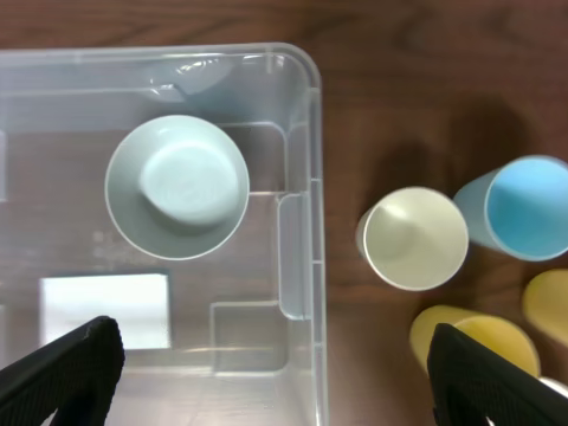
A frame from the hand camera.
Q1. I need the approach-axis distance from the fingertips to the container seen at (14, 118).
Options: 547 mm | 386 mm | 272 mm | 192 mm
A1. 272 mm

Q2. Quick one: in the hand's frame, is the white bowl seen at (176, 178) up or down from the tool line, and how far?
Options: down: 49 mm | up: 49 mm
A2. down: 49 mm

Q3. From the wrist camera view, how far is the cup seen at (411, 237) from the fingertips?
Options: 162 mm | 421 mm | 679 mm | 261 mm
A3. 261 mm

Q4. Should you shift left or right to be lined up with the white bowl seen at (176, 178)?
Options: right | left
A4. left

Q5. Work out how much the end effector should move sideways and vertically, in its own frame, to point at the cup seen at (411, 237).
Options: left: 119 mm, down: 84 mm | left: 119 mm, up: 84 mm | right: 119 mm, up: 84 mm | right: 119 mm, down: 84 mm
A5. right: 119 mm, down: 84 mm

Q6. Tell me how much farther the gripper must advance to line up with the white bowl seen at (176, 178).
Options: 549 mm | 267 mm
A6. 267 mm

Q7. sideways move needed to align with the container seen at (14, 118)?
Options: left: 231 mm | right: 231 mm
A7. left: 231 mm

